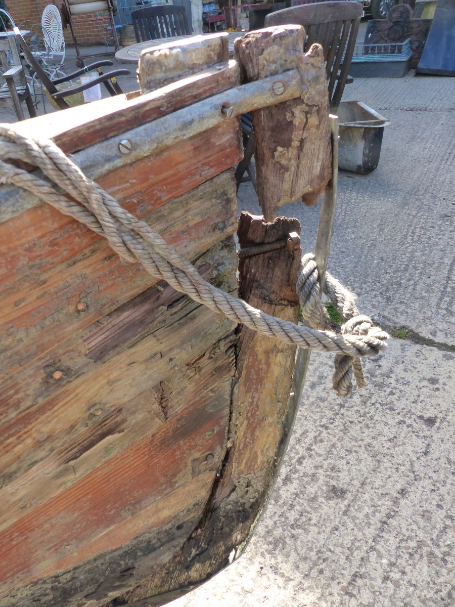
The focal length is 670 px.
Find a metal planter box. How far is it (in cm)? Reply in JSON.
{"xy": [359, 136], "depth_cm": 233.1}
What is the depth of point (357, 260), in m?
1.94
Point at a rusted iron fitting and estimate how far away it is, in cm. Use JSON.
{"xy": [269, 246], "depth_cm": 92.5}
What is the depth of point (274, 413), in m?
1.04
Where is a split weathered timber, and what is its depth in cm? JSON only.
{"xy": [288, 120], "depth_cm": 77.5}
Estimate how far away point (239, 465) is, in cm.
105.3
